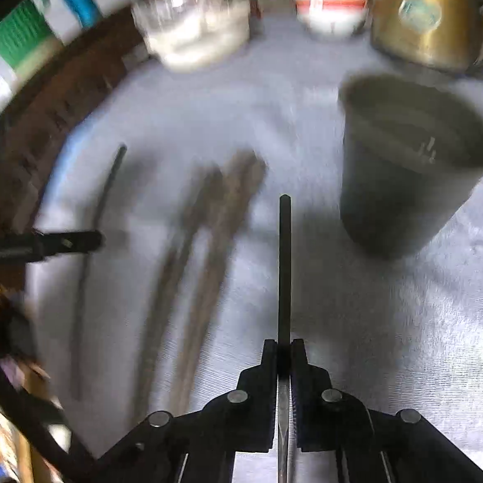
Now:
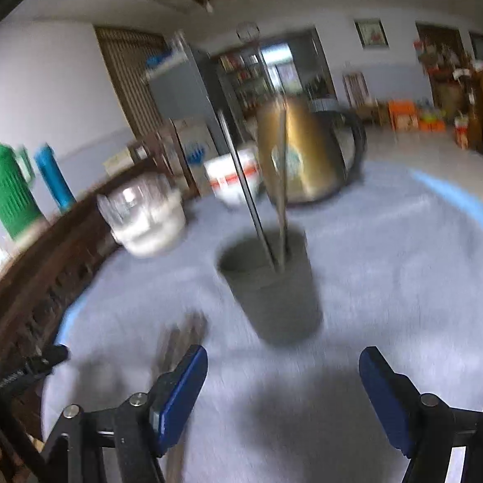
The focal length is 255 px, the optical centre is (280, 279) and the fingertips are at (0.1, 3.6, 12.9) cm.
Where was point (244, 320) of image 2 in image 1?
[325, 187]
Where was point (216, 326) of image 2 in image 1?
[278, 180]
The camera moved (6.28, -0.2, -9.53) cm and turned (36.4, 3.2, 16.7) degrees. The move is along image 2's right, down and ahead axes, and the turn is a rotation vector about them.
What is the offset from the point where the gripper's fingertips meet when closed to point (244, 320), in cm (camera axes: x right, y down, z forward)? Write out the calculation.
Match in image 1: (325, 187)
Lens distortion: small
Corrected for the turn = (325, 187) rotated by (-36.4, -3.2, -16.7) degrees = (305, 346)
Shift in x = 305 - 244 = 61 px
Pixels from centre = 305 - 280 = 25 px
Depth = (focal length × move right - pixels from centre × move ahead) / shift = (255 × 6.28 - 25 × (-9.53)) / 61 = (1601.4 - (-238.25)) / 61 = 1839.65 / 61 = 30.2 cm
Right of the camera = (x - centre x) × depth / focal length = (244 - 280) × 30.2 / 255 = -4.3 cm
Down from the camera = (y - centre y) × depth / focal length = (320 - 279) × 30.2 / 255 = 4.9 cm
Offset = (right, down, depth) - fingertips = (-4.3, 4.9, 30.2) - (0.1, 3.6, 12.9) = (-4.4, 1.3, 17.3) cm
Would the fingertips close on that exact spot? no
